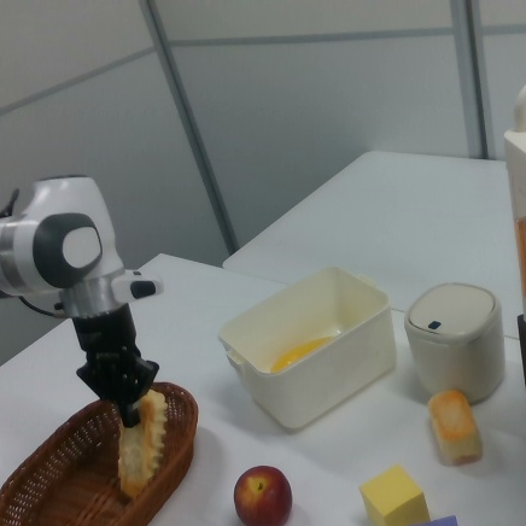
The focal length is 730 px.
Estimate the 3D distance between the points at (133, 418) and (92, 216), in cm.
29.7
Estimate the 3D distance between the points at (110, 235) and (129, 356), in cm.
16.6
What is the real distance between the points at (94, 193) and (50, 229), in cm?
11.0
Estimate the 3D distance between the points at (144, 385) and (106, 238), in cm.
20.8
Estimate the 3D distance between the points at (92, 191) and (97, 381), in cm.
27.9
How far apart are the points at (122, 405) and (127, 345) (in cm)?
9.8
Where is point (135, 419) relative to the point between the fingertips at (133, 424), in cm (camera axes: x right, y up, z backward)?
0.8, 0.9, 1.4
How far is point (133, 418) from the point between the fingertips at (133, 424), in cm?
1.9
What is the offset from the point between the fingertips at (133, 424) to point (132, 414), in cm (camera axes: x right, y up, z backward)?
0.3, 1.7, 1.6
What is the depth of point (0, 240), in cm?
84.9
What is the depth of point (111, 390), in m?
1.025
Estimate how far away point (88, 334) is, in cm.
97.4
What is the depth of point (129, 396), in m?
1.028
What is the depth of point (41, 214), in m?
0.868
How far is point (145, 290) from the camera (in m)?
0.986
